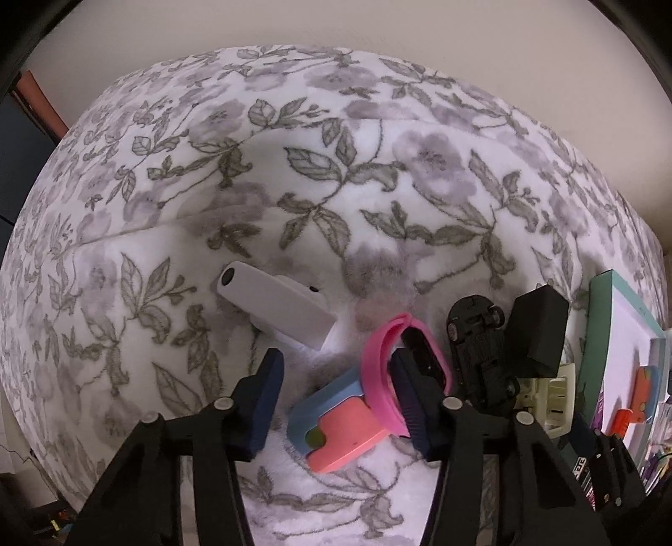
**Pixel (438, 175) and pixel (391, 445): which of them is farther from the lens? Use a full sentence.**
Between pixel (438, 175) and pixel (391, 445), the object deeper in the scene is pixel (438, 175).

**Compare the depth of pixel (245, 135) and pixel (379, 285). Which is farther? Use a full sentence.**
Comparing how far pixel (245, 135) and pixel (379, 285) are from the camera, the farther is pixel (245, 135).

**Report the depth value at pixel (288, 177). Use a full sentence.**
In this image, the depth of pixel (288, 177) is roughly 17 centimetres.

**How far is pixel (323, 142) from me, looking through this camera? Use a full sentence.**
The range from the camera to pixel (323, 142) is 18 centimetres.

